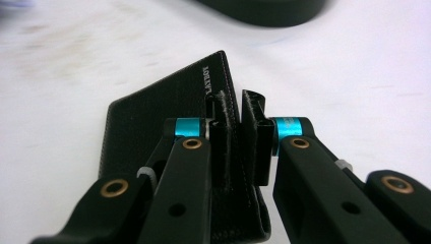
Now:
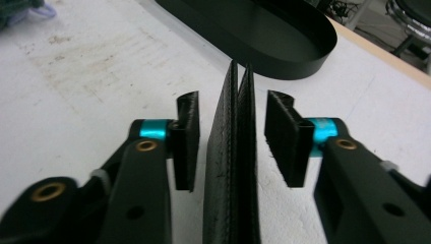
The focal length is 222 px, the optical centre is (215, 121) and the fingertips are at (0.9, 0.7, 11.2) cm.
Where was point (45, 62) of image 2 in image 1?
[25, 54]
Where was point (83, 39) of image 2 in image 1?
[59, 24]
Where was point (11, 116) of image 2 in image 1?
out of view
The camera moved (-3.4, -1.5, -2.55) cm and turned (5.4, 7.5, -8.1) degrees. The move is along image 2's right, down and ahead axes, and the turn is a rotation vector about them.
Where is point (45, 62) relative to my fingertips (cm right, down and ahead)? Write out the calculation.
Match in image 1: (25, 54)
Lens distortion: small
Corrected for the turn = (25, 54) rotated by (-5.4, -7.5, 8.1) degrees = (-13, 39)
Disparity in x = -13 - 45 = -58 px
Pixels from centre = -13 - 215 = -228 px
Depth = (focal length × move right - pixels from centre × move ahead) / disparity = (222 × (-3.4) - (-228) × (-2.55)) / (-58) = (-754.8 - 581.4) / (-58) = -1336.2 / (-58) = 23.0 cm
Right of the camera ≈ -17.8 cm
Down from the camera ≈ -6.2 cm
Offset = (right, down, depth) - fingertips = (-17.8, -6.2, 23.0) - (0.9, 0.7, 11.2) = (-18.7, -6.9, 11.8) cm
Between the fingers? no
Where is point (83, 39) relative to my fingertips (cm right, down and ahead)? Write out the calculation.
Match in image 1: (59, 24)
Lens distortion: small
Corrected for the turn = (59, 24) rotated by (-5.4, -7.5, 8.1) degrees = (35, 15)
Disparity in x = 35 - 83 = -48 px
Pixels from centre = 35 - 215 = -180 px
Depth = (focal length × move right - pixels from centre × move ahead) / disparity = (222 × (-3.4) - (-180) × (-2.55)) / (-48) = (-754.8 - 459) / (-48) = -1213.8 / (-48) = 25.3 cm
Right of the camera ≈ -15.2 cm
Down from the camera ≈ -9.5 cm
Offset = (right, down, depth) - fingertips = (-15.2, -9.5, 25.3) - (0.9, 0.7, 11.2) = (-16.1, -10.2, 14.1) cm
Between the fingers? no
